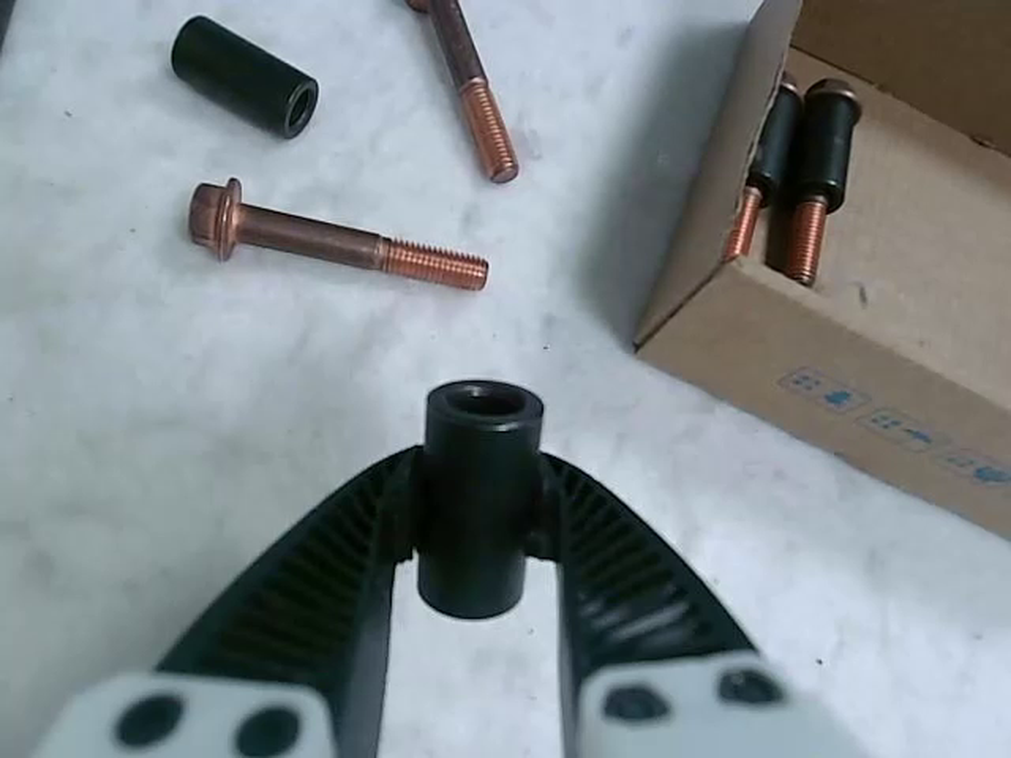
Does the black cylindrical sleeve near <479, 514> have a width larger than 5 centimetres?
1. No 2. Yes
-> 1
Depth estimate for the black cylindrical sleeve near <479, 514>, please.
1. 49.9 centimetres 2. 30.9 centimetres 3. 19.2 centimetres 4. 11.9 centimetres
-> 4
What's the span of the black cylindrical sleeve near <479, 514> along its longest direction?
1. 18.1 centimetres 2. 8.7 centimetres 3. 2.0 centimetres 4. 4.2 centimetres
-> 4
